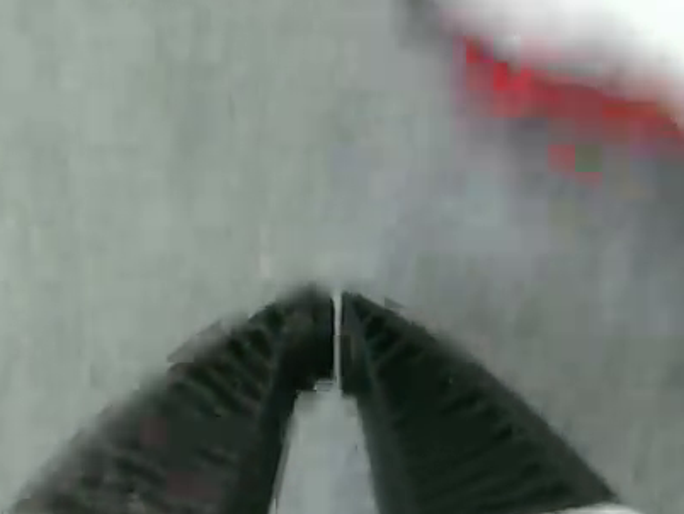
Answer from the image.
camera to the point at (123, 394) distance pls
approximately 15.4 cm
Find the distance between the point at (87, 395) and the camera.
approximately 15.4 cm
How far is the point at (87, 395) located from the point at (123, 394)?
approximately 0.7 cm
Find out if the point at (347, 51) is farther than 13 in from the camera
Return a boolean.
false
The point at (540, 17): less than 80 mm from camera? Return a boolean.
false
